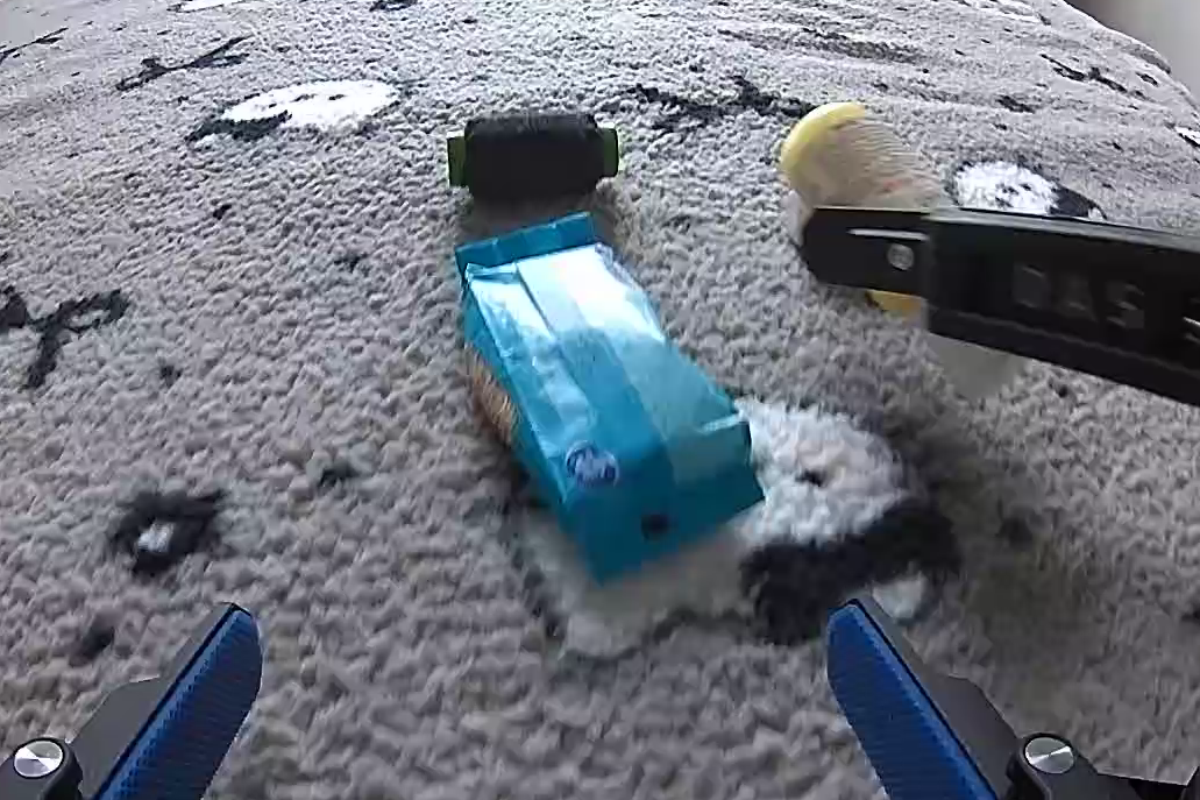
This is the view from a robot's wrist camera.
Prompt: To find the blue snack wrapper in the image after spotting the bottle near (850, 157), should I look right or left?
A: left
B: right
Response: A

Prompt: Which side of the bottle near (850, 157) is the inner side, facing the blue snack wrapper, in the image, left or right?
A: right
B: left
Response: B

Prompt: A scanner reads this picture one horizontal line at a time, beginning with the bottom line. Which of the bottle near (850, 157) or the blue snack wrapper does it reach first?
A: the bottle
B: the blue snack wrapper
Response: B

